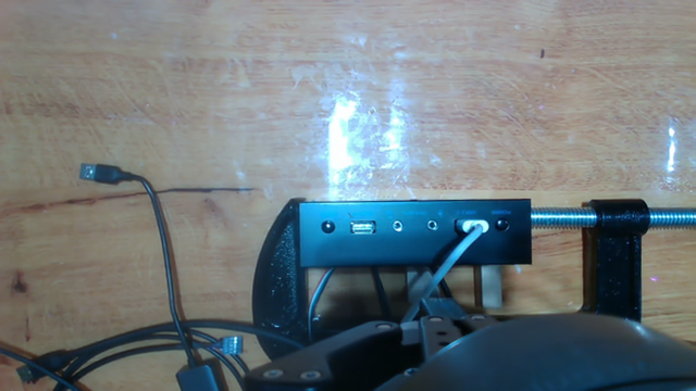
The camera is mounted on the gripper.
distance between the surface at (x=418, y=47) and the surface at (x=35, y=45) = 30.4 cm
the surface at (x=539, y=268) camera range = 39.5 cm
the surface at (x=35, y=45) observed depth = 39.1 cm
